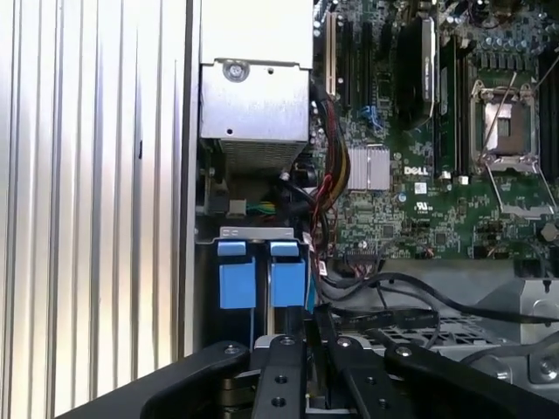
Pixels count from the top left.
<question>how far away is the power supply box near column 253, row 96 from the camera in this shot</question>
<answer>It's 19.8 cm away.</answer>
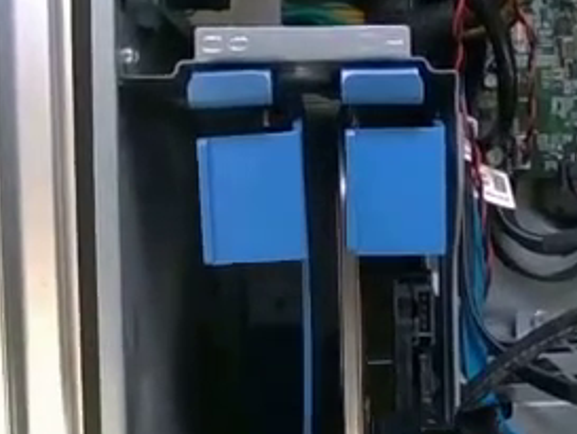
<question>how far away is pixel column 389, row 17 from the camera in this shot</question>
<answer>It's 25.0 cm away.</answer>
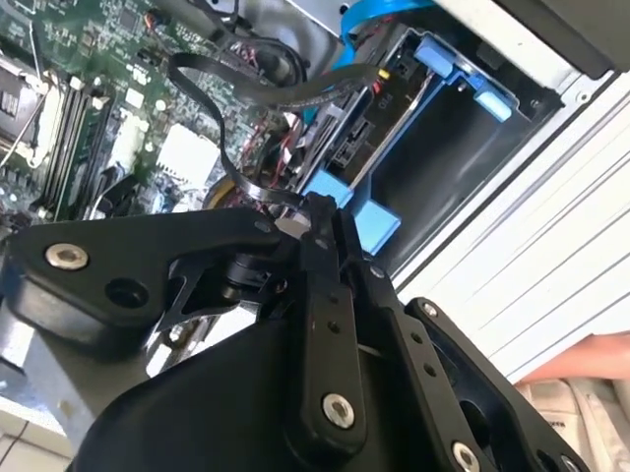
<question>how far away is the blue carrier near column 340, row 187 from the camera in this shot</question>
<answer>It's 19.5 cm away.</answer>
